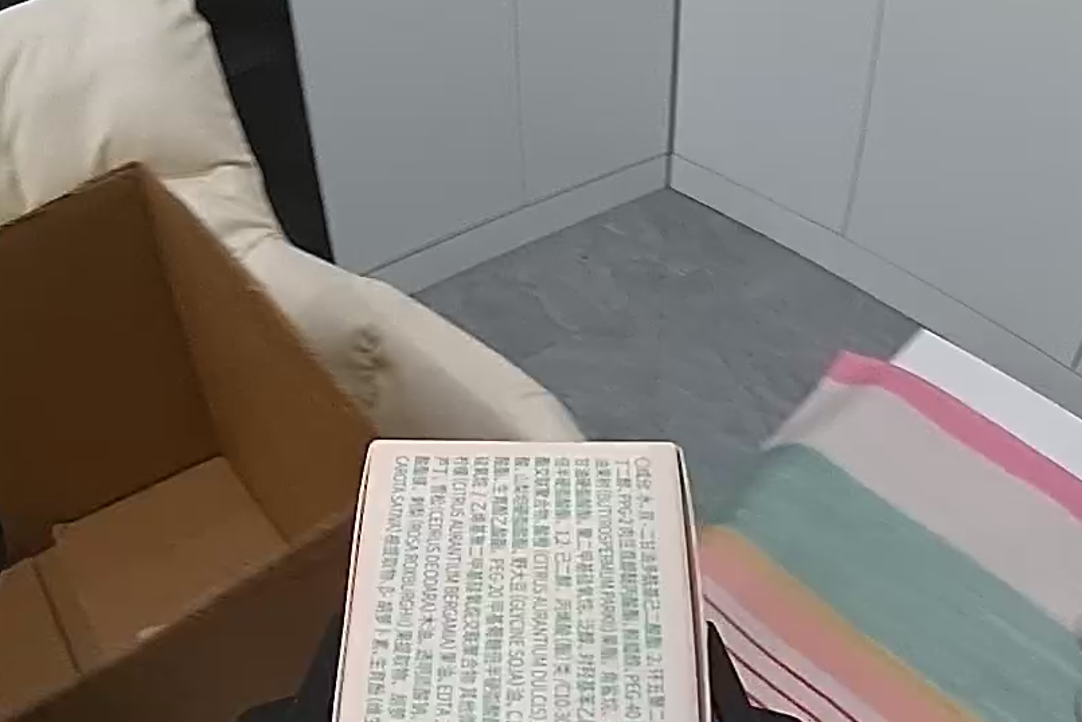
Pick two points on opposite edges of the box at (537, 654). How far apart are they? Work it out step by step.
Actual size ≈ 4.2 cm
Edges: (341, 653), (703, 655)
Size in pixels = √((703 − 341)² + (655 − 653)²) = 362 px
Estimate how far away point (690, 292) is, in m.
1.36
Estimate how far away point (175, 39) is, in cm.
51.2
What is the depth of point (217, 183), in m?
0.54
